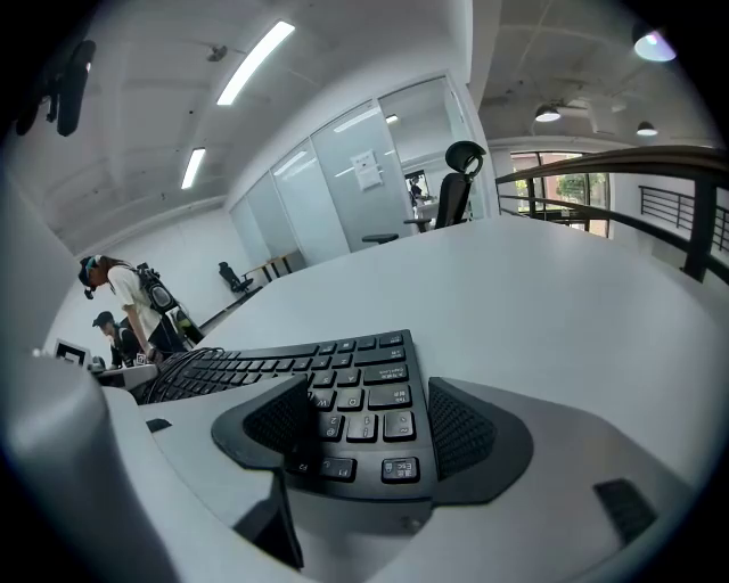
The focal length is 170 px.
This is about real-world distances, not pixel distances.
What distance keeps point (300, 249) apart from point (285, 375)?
344.1 centimetres

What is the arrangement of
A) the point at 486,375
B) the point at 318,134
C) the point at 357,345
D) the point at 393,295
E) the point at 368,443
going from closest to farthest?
the point at 368,443 < the point at 486,375 < the point at 357,345 < the point at 393,295 < the point at 318,134

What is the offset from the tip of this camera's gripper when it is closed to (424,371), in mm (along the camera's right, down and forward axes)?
(53, 9, 16)

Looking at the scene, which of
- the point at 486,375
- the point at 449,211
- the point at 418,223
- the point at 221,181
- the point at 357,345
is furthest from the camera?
the point at 221,181

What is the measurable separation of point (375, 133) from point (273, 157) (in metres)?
1.934

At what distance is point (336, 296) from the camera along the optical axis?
317 millimetres

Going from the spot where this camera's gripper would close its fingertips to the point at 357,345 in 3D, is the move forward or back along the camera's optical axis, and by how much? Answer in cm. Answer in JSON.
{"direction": "forward", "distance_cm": 5.2}

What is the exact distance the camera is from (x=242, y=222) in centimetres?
357.1

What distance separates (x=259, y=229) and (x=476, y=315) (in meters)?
4.381

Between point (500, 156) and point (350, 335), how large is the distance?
4.807 m

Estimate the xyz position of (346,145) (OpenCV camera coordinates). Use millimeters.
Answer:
(-259, -2056, 1989)

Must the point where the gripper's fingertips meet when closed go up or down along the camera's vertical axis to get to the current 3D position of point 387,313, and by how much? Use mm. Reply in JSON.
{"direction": "up", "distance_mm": 25}

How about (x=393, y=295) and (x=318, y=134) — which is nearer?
(x=393, y=295)

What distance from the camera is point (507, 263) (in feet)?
0.714

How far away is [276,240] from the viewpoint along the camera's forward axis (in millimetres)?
3385

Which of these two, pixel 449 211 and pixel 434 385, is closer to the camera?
pixel 434 385

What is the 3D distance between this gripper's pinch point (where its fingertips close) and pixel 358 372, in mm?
23

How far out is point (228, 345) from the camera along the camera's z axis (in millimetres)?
273

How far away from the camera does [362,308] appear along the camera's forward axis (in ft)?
0.812

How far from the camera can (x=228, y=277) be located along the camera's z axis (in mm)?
3628

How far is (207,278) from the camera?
330.9 centimetres

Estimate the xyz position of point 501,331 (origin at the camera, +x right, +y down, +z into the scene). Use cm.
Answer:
(11.9, 3.5, 12.5)

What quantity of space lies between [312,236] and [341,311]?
303.2 centimetres

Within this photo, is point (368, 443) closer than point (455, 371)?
Yes

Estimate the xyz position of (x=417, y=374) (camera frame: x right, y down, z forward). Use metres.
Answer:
(0.038, 0.061, 0.117)

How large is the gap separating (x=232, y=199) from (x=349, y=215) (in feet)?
10.924

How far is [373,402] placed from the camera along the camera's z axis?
0.097 m
